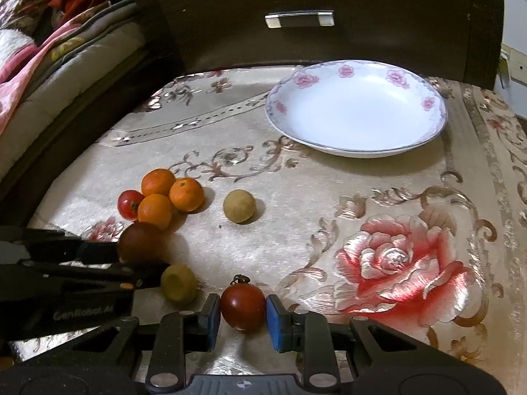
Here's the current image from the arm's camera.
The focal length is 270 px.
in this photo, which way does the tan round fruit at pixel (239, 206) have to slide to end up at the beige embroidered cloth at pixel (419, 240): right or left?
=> right
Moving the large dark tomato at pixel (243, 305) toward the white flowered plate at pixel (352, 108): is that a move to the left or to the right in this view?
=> right
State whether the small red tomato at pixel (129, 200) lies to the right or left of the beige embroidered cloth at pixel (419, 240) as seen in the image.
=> left
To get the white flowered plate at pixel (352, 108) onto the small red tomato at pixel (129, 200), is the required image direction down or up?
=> down
